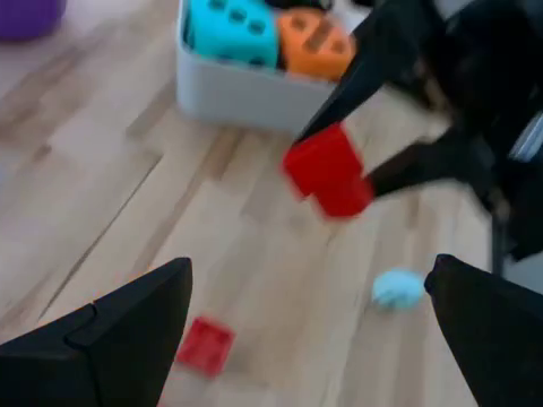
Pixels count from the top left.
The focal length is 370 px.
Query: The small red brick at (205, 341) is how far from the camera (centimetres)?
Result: 25.4 centimetres
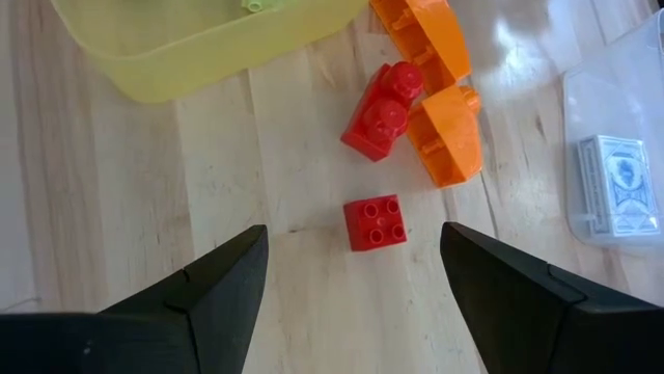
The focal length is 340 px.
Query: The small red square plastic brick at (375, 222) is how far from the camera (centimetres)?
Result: 21.3 centimetres
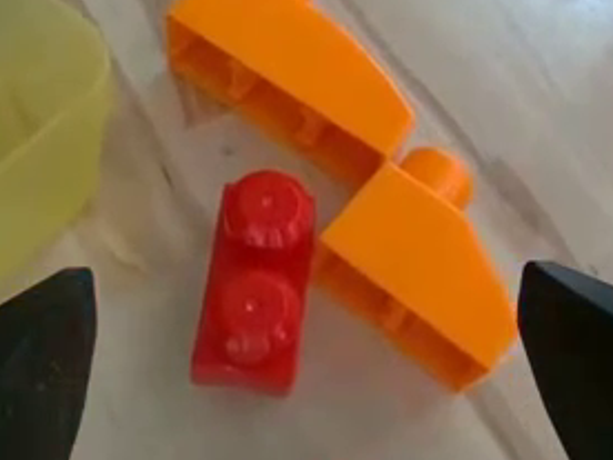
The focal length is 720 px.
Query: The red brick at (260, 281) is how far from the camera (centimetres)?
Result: 20.6 centimetres
